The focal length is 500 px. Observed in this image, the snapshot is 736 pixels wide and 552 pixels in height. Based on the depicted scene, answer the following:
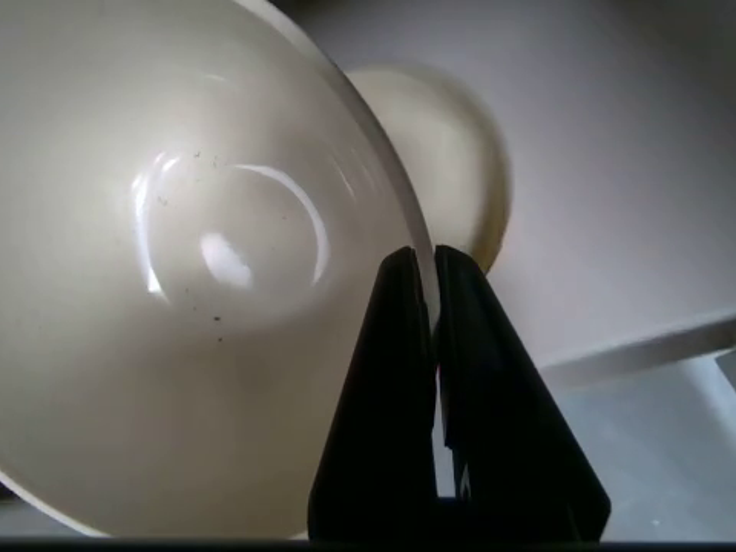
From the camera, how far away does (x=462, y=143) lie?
222mm

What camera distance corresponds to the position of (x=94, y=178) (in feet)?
0.528

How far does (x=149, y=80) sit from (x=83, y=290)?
0.070 metres

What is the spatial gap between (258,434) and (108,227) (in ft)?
0.272

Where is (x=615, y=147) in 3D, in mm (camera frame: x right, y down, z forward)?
(96, -50, 192)

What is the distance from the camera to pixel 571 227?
0.631 feet

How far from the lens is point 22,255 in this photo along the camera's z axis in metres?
0.155

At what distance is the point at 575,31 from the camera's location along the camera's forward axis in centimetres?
21.0

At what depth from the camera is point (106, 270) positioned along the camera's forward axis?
16.9 centimetres

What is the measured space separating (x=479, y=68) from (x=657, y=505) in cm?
48.6

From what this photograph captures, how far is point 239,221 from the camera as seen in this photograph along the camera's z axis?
16.6cm

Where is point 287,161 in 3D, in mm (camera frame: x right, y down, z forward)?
(-24, -35, 155)

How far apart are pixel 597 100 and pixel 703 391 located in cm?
43.1

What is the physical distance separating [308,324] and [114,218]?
0.239ft

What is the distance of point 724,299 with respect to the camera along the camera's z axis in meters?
0.165

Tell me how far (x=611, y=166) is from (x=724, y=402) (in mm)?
431

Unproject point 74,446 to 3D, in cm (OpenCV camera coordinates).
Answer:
(-8.6, 5.0, 15.1)

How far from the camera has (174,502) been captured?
14.8cm
